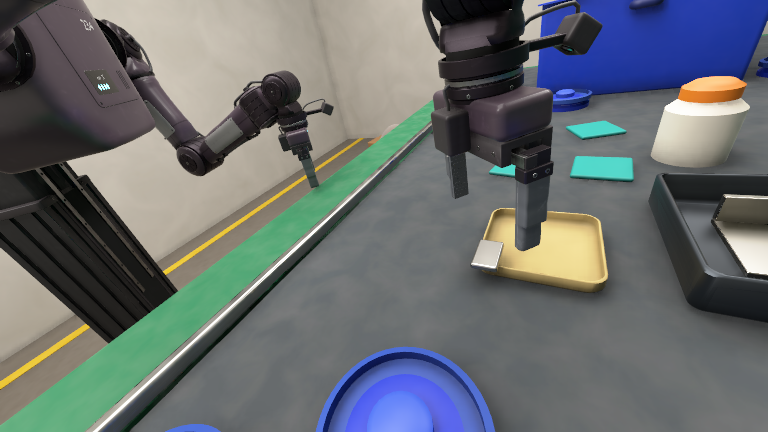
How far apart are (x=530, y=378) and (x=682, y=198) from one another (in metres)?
0.343

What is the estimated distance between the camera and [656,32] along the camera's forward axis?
2.401 feet

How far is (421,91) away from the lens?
3143mm

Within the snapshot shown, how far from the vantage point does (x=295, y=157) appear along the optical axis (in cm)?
317.4

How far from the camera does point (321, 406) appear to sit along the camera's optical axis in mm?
255

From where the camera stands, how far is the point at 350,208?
554 millimetres

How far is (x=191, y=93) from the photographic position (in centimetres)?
221.2

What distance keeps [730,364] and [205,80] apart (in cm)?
292.6

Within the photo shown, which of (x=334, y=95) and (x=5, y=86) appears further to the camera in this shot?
(x=334, y=95)

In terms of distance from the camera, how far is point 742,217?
31.9cm

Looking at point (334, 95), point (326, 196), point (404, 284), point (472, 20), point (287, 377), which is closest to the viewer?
point (472, 20)

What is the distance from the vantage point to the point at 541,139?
223 millimetres

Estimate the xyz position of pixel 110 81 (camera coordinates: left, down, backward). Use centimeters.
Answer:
(52.0, -25.6, -54.6)

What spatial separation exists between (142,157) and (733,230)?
2.679m

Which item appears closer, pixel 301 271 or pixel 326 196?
pixel 301 271

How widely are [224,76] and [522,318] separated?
2.889 m

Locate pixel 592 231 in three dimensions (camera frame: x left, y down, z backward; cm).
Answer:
(-26.8, 2.0, -36.9)

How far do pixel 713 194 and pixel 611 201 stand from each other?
0.101 metres

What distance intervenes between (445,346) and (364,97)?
3593 mm

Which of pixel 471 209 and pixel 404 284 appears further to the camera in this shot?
pixel 471 209

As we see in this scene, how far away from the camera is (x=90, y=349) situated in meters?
1.490

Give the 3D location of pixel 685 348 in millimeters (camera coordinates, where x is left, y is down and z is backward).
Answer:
(-250, 110, -238)

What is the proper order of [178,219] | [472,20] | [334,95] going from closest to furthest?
[472,20]
[178,219]
[334,95]
